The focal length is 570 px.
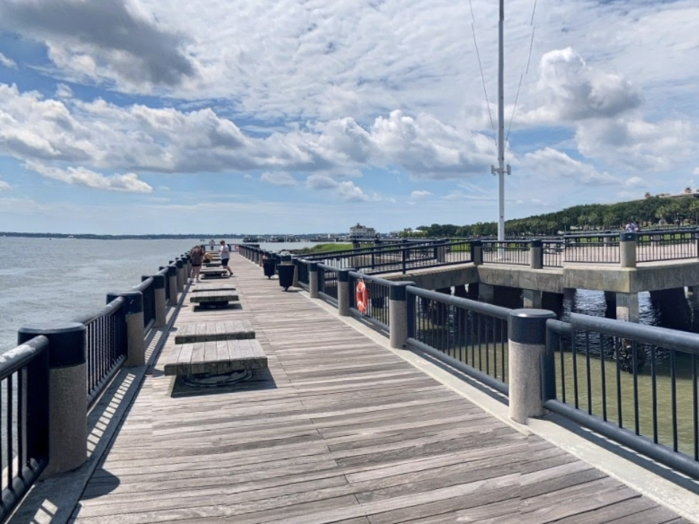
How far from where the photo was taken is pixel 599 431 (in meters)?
4.65

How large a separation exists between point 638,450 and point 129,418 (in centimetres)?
494

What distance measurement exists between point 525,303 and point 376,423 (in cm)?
1579

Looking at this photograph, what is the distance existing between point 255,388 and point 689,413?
9220 mm

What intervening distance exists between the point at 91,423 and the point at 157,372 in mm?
2493

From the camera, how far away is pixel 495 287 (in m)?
23.1

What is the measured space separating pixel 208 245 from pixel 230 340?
71.8 meters

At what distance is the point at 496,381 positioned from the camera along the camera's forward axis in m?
6.23

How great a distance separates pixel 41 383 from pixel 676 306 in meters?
23.5

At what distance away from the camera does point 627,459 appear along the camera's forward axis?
176 inches

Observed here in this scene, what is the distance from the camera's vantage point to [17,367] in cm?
397

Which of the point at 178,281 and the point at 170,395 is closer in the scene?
the point at 170,395

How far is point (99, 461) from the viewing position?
491 cm

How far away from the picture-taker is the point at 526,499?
12.8ft

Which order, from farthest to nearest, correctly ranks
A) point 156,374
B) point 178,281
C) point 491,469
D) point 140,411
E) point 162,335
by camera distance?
point 178,281 → point 162,335 → point 156,374 → point 140,411 → point 491,469

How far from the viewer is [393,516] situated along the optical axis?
3.76 meters

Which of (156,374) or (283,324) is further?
(283,324)

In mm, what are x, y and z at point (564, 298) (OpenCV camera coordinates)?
(11400, 1915, 29251)

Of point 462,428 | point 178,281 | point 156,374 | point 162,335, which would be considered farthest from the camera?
point 178,281

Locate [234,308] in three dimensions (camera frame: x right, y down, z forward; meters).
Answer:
(-3.15, 1.30, 15.97)

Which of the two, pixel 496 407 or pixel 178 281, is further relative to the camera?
pixel 178 281

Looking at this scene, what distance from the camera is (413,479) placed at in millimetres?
4299

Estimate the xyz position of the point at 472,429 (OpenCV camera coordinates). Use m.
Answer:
(1.19, 1.61, 5.37)
